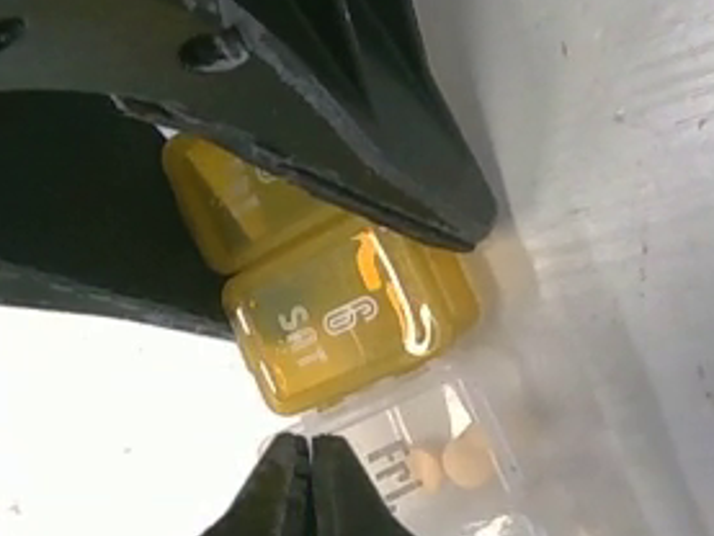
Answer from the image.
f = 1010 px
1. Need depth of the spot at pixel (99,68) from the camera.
11 centimeters.
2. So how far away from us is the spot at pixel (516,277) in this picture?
19 centimeters.
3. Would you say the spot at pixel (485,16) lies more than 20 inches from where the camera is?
Nope.
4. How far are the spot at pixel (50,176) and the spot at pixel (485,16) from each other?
8 centimeters.
